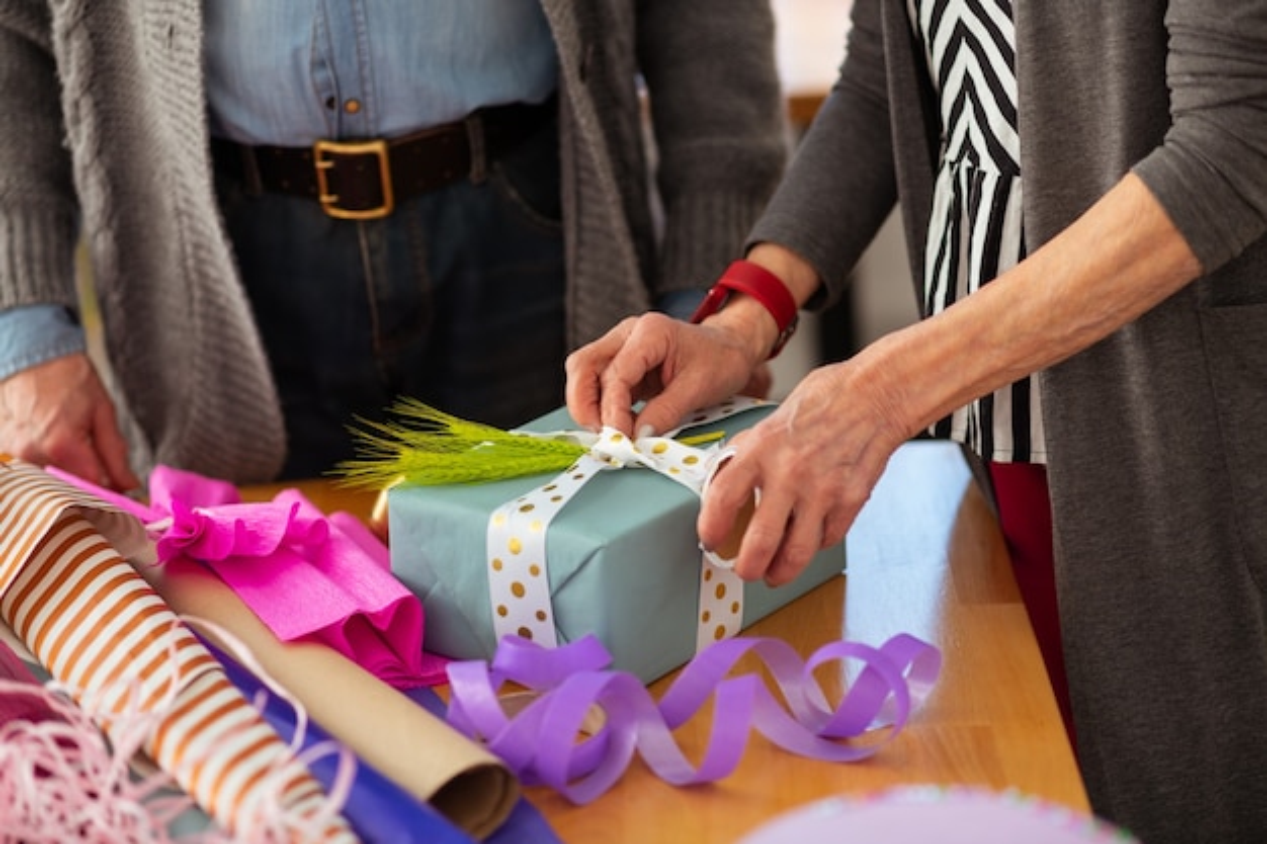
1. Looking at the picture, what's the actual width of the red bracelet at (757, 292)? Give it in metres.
0.062 m
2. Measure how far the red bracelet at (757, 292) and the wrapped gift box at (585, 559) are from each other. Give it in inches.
14.5 in
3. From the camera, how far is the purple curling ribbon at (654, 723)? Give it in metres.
1.344 m
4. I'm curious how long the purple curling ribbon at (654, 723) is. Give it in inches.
10.6 in
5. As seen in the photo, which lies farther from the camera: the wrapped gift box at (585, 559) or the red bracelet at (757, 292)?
the red bracelet
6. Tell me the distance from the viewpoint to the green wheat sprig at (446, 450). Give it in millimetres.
1517 mm
